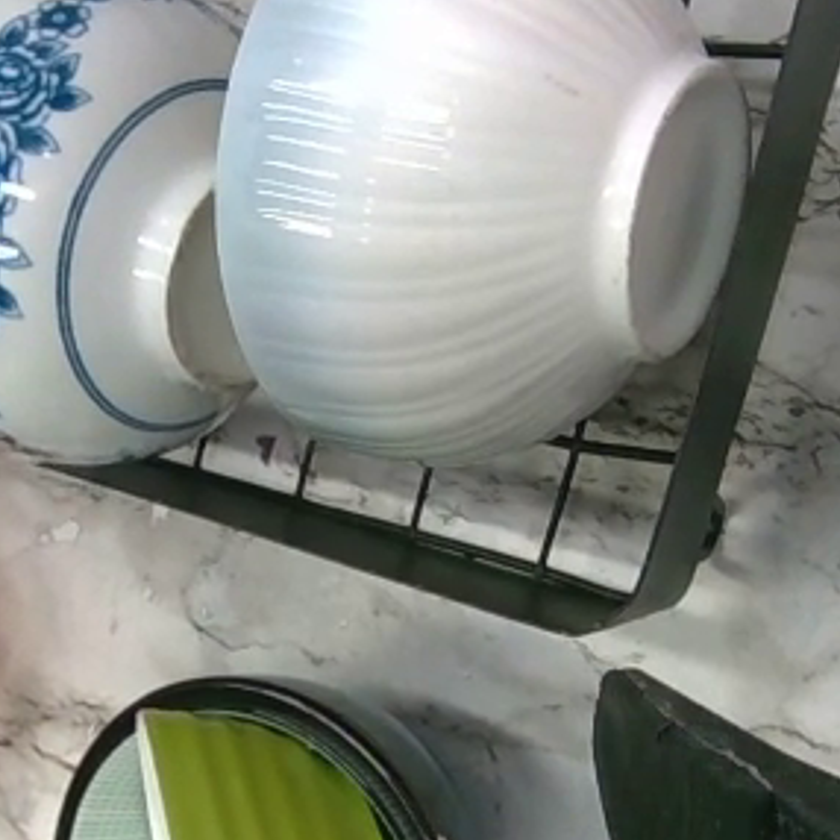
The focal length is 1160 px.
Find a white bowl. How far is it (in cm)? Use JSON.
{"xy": [486, 154], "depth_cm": 18.7}
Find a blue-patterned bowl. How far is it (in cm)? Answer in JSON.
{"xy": [36, 148], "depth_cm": 21.4}
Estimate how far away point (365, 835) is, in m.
0.254
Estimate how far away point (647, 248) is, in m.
0.198
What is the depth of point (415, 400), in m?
0.212
